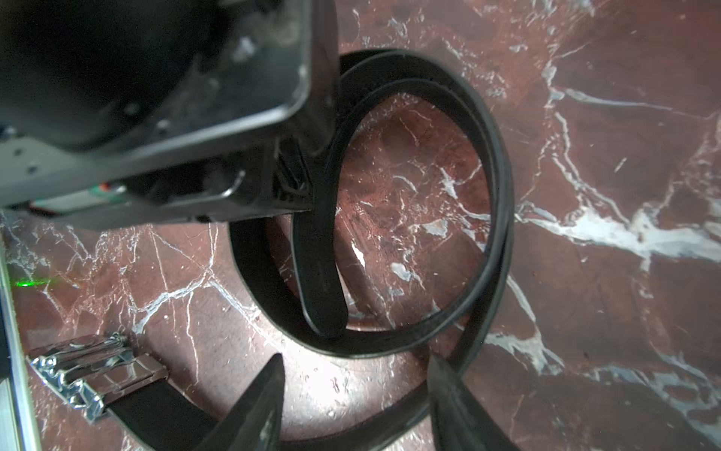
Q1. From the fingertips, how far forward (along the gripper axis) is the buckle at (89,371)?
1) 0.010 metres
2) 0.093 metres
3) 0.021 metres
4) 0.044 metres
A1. 4

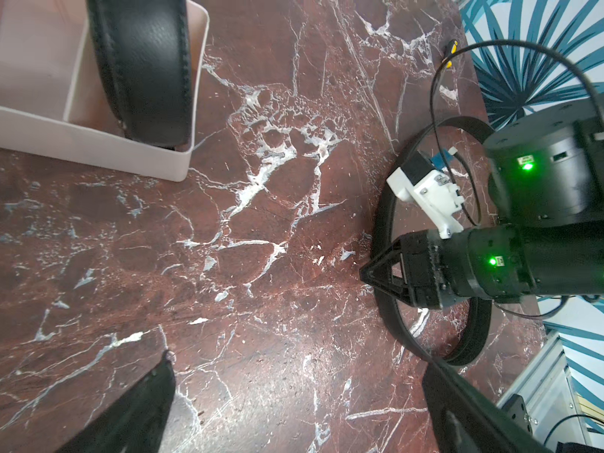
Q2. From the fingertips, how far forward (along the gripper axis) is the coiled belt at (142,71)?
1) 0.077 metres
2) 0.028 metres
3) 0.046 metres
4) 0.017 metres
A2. 1

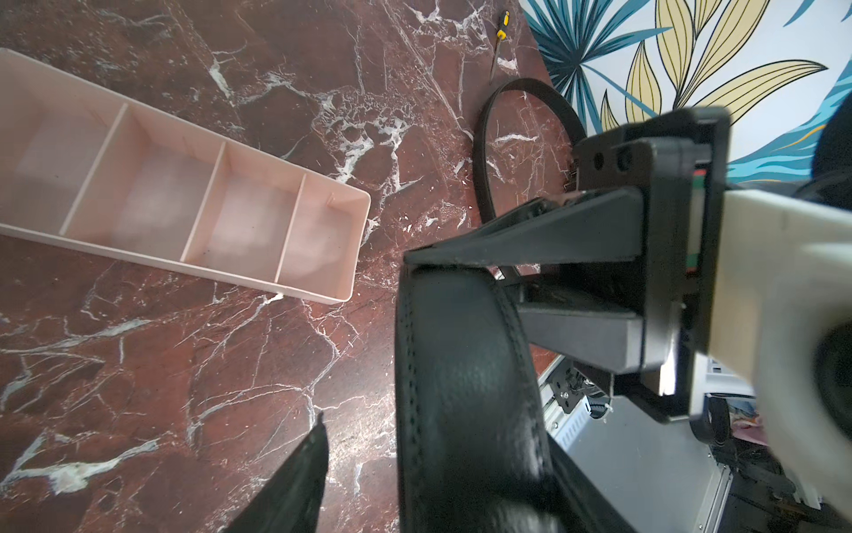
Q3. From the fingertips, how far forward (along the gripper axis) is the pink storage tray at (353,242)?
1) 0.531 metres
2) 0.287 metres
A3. 2

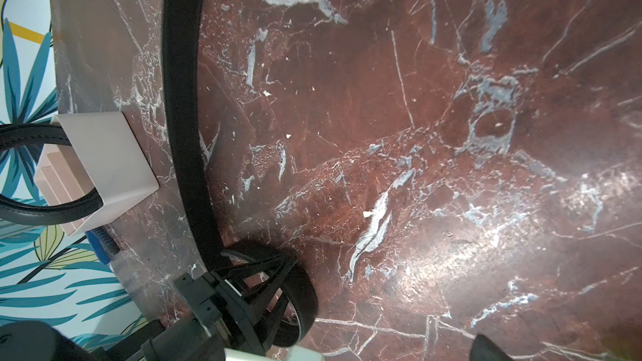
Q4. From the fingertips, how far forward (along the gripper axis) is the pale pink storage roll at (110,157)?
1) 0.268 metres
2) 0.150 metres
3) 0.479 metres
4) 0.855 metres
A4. 1

